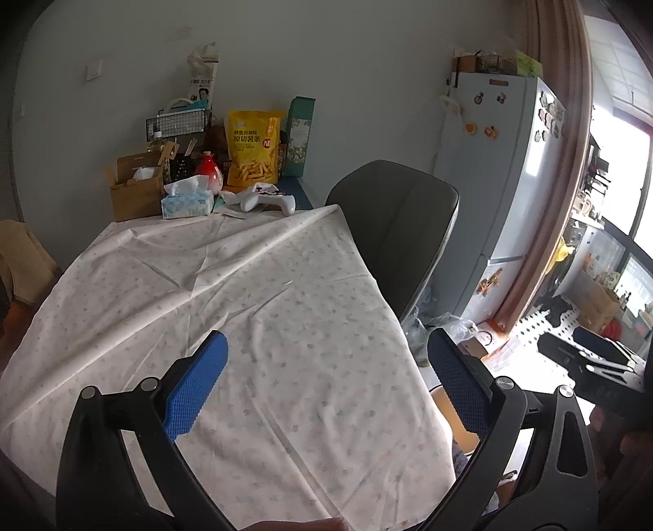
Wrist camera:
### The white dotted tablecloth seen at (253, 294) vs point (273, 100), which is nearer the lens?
the white dotted tablecloth seen at (253, 294)

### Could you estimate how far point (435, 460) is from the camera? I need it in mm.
195 mm

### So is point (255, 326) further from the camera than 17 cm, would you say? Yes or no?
yes

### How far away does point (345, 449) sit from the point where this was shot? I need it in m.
0.209 m

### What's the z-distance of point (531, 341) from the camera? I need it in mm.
1297 mm

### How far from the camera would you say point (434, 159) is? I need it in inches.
47.5 in

